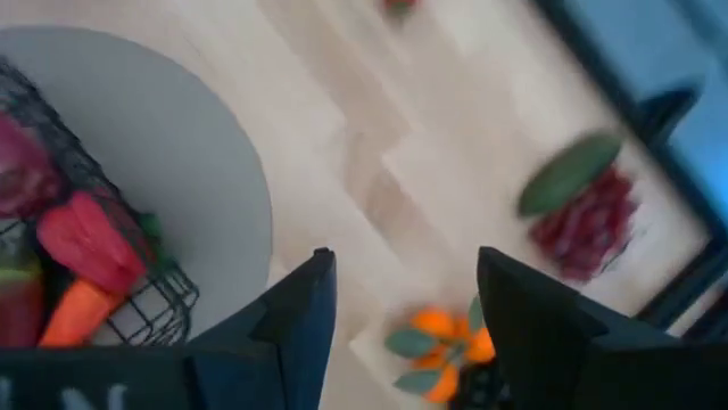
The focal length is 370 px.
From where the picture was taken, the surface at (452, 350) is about 327 mm away.
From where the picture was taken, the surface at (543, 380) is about 71 mm away.
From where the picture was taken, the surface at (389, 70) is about 371 mm away.
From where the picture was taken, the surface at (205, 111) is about 349 mm away.
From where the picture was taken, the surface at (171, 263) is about 334 mm away.
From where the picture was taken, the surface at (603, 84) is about 392 mm away.
